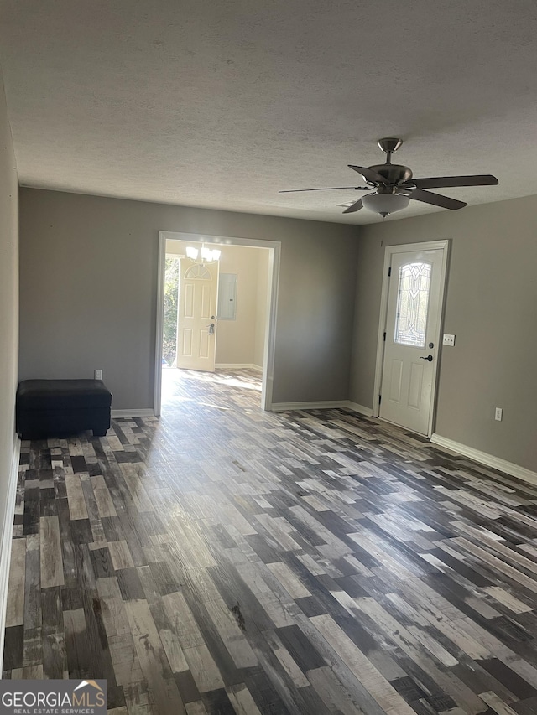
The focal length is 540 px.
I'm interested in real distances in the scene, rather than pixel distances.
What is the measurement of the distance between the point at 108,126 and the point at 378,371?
4.64 meters

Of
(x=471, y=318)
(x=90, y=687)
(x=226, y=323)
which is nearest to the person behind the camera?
(x=90, y=687)

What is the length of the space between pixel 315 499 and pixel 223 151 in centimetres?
261

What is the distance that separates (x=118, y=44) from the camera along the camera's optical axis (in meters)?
2.20

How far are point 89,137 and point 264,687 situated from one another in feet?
10.9

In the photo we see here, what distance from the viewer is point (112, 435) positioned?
5.50 metres

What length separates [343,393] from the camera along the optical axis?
7555 millimetres

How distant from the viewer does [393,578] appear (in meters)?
2.96

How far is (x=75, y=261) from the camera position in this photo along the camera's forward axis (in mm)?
5875

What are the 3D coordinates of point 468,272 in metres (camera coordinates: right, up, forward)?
(2.02, 0.86, 5.45)

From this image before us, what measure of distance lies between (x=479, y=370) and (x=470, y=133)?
2.81 m

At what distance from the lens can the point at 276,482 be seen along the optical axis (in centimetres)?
438

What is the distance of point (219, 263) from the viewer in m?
10.2

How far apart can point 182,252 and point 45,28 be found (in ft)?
25.6

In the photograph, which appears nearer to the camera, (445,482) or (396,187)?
(396,187)

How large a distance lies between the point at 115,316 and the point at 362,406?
341cm

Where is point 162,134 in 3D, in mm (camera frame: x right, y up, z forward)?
(-672, 1412, 3410)

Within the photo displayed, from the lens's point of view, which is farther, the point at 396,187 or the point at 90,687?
the point at 396,187

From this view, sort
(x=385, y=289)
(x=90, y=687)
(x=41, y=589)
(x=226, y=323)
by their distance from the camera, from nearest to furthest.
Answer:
1. (x=90, y=687)
2. (x=41, y=589)
3. (x=385, y=289)
4. (x=226, y=323)

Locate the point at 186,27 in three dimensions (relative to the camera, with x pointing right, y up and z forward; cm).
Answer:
(-31, 124, 202)

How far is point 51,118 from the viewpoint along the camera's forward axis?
3.23 metres

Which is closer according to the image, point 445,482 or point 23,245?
point 445,482

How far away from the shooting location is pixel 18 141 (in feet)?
12.4
